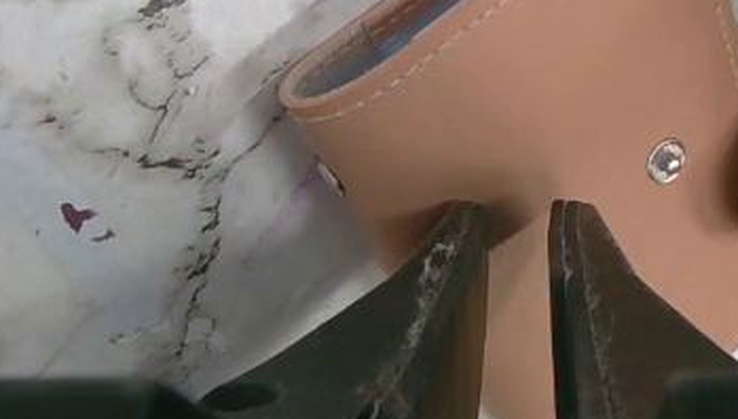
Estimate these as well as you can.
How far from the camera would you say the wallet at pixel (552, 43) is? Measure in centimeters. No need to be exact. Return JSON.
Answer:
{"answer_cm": 14}
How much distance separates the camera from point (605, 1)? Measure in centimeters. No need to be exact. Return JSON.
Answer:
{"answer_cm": 14}
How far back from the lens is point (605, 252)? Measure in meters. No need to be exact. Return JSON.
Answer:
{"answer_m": 0.11}
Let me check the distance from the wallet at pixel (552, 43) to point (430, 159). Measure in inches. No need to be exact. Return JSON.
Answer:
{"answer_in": 1}
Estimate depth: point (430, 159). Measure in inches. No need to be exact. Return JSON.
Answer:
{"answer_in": 6}
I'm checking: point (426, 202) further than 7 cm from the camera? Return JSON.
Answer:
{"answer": true}
